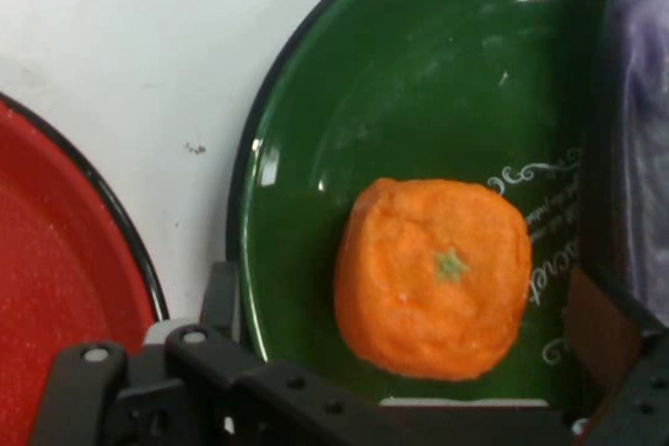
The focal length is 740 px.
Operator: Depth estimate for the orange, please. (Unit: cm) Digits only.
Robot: 20.4
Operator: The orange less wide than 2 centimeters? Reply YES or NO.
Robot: NO
